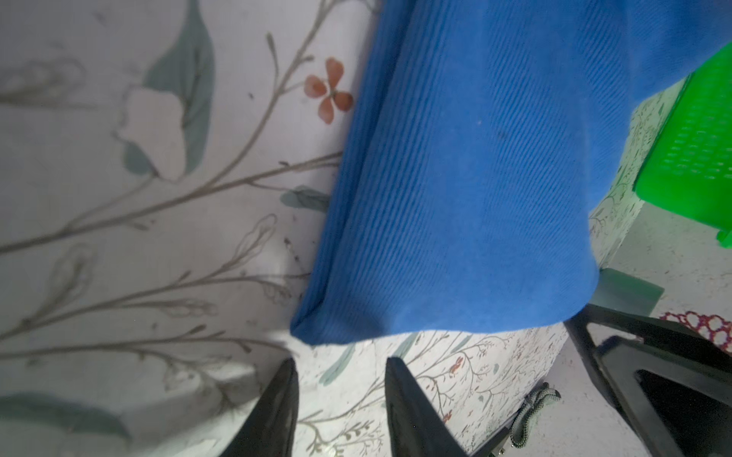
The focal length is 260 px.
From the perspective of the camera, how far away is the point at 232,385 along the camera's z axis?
0.085 metres

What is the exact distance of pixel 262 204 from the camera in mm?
70

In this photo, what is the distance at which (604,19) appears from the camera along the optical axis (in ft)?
0.323

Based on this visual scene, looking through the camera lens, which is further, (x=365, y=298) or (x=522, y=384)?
(x=522, y=384)

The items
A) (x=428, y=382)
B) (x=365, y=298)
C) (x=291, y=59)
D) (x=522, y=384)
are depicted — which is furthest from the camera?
(x=522, y=384)

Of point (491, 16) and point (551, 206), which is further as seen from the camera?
point (551, 206)

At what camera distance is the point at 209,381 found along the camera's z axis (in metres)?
0.079

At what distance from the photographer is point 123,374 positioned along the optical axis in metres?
0.065

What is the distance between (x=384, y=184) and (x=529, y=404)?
2.039 feet

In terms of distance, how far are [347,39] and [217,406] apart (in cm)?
11.1

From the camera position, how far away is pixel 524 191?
106 mm

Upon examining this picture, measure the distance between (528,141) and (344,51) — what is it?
0.078m

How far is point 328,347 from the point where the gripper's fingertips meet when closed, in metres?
0.013

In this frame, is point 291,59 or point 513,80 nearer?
point 291,59

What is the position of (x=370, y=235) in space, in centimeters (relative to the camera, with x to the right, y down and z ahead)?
(0.8, 0.3, 7.7)

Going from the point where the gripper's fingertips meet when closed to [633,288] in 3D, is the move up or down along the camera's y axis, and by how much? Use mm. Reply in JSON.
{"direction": "down", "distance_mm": 42}

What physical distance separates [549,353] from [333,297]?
53.7cm

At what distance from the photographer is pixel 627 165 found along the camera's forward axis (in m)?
0.282

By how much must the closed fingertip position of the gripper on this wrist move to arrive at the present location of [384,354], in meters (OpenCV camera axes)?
(0.021, 0.011, 0.037)

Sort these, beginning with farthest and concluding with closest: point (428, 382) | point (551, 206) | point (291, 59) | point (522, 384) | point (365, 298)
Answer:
point (522, 384)
point (428, 382)
point (551, 206)
point (365, 298)
point (291, 59)

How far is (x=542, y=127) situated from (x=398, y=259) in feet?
0.251

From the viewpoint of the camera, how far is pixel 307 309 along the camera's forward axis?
0.087 meters

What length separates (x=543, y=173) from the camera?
0.106 meters

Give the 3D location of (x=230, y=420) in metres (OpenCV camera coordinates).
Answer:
(-0.040, 0.063, 0.090)

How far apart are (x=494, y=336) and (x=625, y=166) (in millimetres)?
233

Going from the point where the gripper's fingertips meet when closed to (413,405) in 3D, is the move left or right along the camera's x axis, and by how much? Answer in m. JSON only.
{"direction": "right", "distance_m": 0.019}

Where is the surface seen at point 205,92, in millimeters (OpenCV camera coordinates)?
(-30, -27, 55)
